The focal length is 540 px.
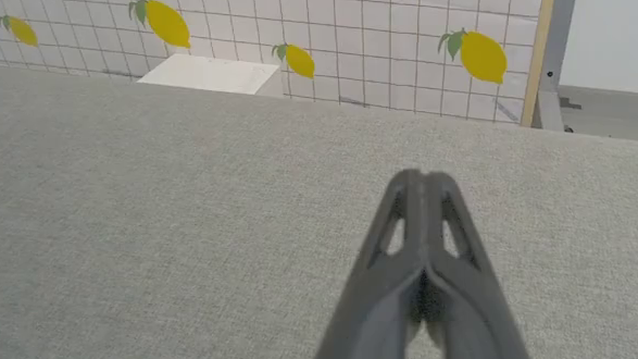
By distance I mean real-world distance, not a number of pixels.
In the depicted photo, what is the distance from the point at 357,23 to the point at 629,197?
0.67m

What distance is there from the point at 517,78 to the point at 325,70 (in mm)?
351

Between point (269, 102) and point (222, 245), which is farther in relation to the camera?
point (269, 102)

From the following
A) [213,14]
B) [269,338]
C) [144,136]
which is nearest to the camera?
[269,338]

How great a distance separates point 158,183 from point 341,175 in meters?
0.12

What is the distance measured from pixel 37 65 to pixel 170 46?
350mm

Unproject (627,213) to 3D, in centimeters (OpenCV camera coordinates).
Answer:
(19.5, 2.3, 31.6)

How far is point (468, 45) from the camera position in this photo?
87.4 cm

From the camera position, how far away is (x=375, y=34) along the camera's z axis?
92.0 centimetres

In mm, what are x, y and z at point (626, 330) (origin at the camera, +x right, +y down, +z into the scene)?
(150, 75, 248)

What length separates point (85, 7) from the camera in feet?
3.59

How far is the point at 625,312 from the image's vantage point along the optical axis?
0.840 feet

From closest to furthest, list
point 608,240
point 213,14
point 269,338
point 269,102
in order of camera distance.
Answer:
1. point 269,338
2. point 608,240
3. point 269,102
4. point 213,14

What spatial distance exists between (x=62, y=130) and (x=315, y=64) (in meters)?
0.62

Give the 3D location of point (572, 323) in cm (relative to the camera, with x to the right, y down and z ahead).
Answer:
(12.5, 7.2, 25.4)

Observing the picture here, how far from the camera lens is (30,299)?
297 mm

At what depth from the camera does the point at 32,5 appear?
1137 mm

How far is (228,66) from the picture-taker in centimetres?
103.8

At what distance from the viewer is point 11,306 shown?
0.29 m

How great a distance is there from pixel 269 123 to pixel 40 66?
1000mm

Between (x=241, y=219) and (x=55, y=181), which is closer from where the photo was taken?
(x=241, y=219)

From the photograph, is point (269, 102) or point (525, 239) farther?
point (269, 102)

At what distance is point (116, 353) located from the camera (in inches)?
10.52
